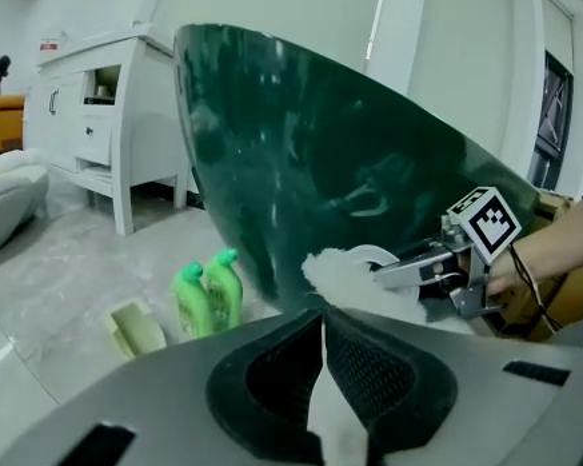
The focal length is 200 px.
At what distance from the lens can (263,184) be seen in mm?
341

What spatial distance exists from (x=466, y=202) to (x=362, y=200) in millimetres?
164

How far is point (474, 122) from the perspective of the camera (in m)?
0.79

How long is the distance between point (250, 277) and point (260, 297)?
9.8 cm

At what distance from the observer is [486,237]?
165mm

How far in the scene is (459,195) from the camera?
0.31 metres

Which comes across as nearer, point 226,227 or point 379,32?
point 226,227

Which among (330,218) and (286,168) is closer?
(286,168)

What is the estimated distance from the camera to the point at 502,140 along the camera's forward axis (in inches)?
30.62

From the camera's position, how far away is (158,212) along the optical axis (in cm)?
96.1

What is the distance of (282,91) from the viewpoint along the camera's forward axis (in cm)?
24.6

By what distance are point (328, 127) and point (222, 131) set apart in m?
0.18

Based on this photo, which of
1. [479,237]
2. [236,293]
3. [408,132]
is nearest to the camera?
[479,237]

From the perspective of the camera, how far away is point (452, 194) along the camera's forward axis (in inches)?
12.17

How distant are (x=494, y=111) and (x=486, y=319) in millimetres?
1208

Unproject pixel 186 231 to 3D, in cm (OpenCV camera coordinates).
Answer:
(-46.8, 0.0, 86.2)

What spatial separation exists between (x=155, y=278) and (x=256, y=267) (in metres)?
0.35

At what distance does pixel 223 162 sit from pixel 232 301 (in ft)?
0.91

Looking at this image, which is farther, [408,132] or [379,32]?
[379,32]

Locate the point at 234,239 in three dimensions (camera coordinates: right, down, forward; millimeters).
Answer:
(-128, 16, 449)

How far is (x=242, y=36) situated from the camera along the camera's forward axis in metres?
0.21

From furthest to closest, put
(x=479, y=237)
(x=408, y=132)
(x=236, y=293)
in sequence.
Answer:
(x=236, y=293), (x=408, y=132), (x=479, y=237)

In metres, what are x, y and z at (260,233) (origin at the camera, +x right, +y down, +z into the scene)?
(-0.061, 0.000, 0.403)
